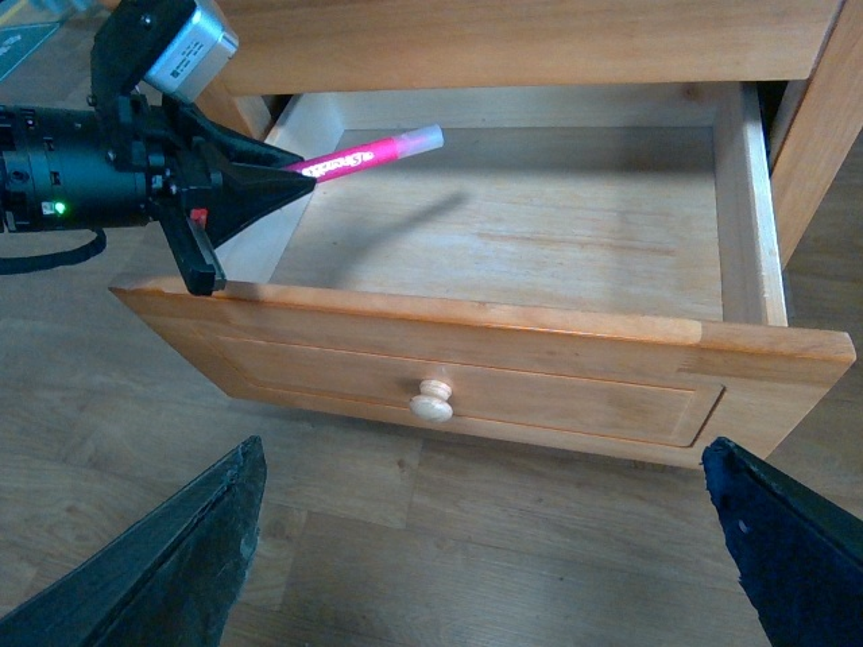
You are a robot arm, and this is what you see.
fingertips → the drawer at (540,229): 33.2 cm
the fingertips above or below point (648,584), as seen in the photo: above
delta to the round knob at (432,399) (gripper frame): left 0.9 cm, down 11.2 cm and forward 16.2 cm
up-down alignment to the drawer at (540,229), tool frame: down 6.9 cm
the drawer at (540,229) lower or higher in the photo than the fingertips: higher
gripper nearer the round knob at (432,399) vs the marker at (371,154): the round knob
